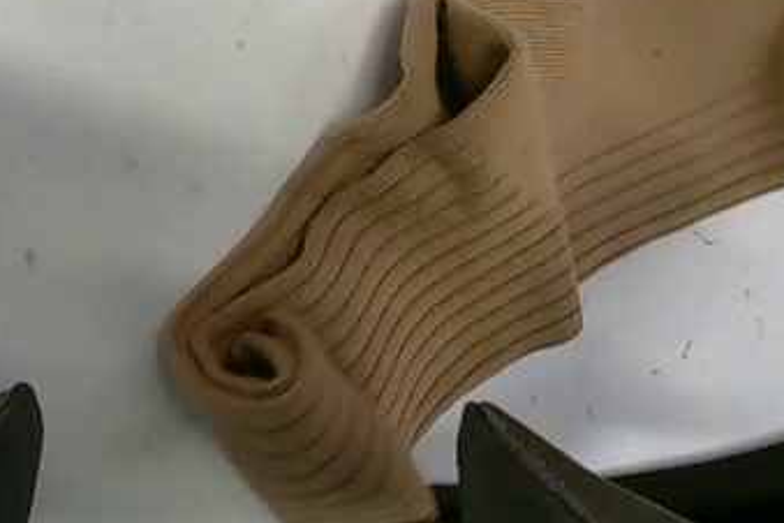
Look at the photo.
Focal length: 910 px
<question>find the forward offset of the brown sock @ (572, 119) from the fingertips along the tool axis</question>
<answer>That'd be 97 millimeters.</answer>
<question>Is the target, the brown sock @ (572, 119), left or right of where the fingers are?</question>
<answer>For the brown sock @ (572, 119), it's right.</answer>
